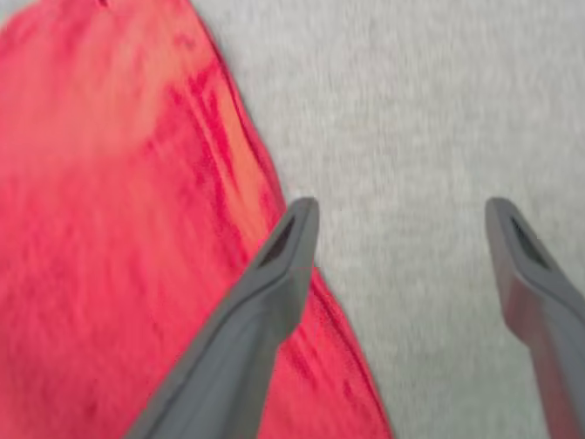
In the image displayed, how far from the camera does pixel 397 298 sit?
0.506ft

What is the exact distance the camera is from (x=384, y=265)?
156 mm

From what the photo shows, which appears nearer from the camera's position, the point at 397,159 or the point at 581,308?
the point at 581,308

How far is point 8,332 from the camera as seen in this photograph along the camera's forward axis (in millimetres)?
213

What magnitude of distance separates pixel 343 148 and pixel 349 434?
10.9cm

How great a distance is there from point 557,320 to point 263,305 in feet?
0.17

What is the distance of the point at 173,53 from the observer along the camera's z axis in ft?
0.65

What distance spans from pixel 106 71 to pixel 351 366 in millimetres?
166

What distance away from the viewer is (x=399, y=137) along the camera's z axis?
157 mm

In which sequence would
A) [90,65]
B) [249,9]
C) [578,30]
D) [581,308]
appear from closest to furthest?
[581,308]
[578,30]
[249,9]
[90,65]

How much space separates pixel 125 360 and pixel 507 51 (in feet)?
0.65

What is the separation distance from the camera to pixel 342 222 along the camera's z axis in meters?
0.16

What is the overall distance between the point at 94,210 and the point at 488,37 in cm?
17.9

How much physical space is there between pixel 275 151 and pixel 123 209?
7.1 centimetres

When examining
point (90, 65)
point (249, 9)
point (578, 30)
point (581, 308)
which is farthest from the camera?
point (90, 65)

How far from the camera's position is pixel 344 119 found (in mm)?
164

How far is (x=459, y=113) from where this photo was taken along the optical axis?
0.15 metres

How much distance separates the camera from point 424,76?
0.512 feet

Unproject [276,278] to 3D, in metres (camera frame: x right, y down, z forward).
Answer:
(-0.003, 0.011, 0.083)

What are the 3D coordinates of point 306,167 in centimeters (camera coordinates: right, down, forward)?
(0.5, -2.1, 16.8)

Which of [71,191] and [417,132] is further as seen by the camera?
[71,191]

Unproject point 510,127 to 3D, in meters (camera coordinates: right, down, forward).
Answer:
(0.080, -0.034, 0.144)

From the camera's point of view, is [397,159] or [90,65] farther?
[90,65]
